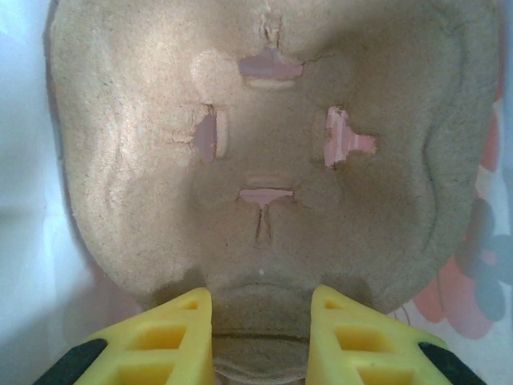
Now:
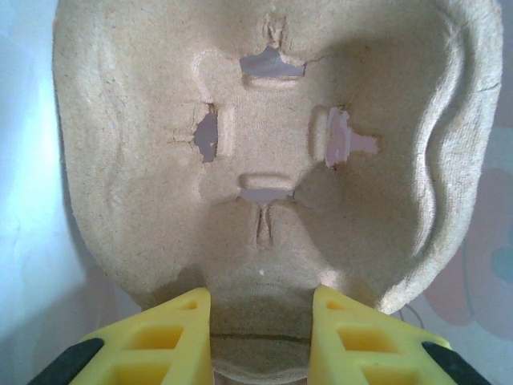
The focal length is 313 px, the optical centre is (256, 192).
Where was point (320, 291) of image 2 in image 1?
moved
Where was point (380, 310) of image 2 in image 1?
moved
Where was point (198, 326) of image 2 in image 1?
on the gripper
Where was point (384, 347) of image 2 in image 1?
on the gripper
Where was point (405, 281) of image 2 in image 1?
moved
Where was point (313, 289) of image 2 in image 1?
moved
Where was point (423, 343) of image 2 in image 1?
on the gripper
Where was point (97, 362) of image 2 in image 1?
on the gripper
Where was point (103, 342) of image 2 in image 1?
on the gripper
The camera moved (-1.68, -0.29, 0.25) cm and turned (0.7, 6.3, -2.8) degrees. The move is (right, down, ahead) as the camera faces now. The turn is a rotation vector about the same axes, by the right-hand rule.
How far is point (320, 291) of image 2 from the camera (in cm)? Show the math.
Match in image 1: it moved, so can't triangulate
Estimated depth ≈ 8.6 cm
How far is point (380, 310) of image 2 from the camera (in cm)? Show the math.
Match in image 1: it moved, so can't triangulate
Estimated depth ≈ 8.6 cm
